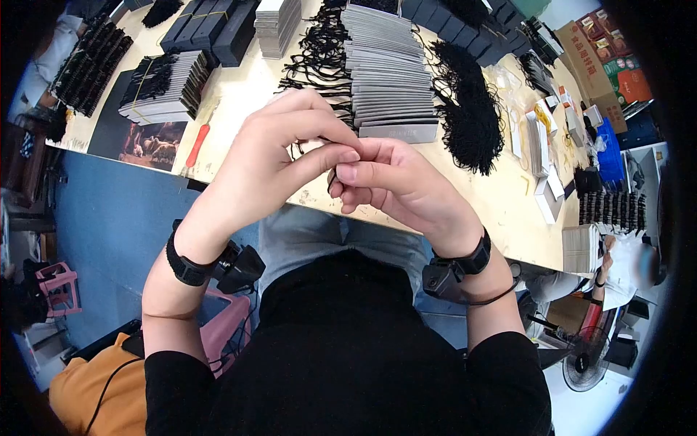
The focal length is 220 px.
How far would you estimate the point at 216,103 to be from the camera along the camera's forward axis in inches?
10.62

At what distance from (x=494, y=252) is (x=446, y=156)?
0.547 ft

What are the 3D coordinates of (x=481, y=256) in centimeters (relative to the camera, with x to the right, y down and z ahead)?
(16.2, 4.3, 20.4)

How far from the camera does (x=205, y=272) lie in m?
0.181

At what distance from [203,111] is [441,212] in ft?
1.119

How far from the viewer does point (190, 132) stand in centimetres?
26.5

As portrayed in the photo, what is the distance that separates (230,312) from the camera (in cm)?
76.7

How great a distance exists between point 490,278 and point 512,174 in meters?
0.252

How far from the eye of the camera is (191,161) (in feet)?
0.869

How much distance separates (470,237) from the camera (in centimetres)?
19.3

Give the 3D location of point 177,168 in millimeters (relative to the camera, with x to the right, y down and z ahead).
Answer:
(-230, -71, 263)

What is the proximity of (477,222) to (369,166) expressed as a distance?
0.432ft

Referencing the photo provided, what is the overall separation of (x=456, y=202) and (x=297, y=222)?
0.313 m

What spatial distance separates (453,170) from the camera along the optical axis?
316 millimetres

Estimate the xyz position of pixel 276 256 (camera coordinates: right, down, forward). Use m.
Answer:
(-0.112, 0.077, 0.420)

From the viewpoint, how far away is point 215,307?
891mm

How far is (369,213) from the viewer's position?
0.967ft
